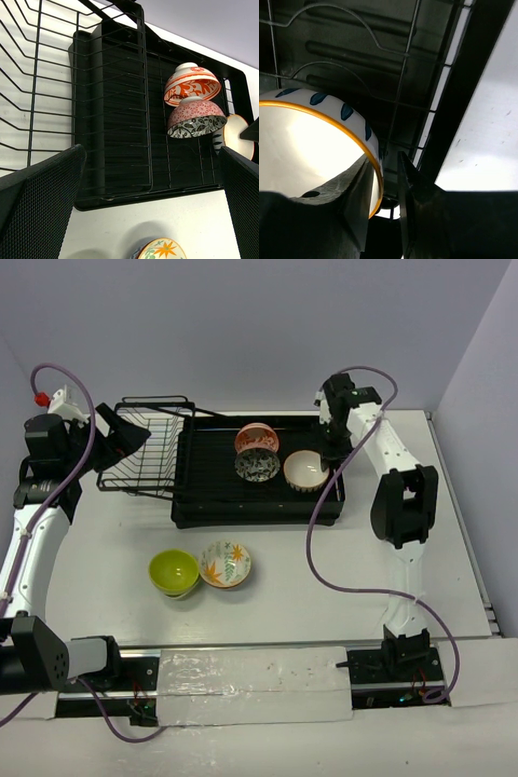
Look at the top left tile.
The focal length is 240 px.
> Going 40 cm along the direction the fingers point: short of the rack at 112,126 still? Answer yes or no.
no
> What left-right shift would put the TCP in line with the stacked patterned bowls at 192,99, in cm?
right 6.4
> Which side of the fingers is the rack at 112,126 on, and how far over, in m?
left 0.082
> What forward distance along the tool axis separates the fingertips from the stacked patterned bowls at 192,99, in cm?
23.9
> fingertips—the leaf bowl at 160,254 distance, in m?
0.353
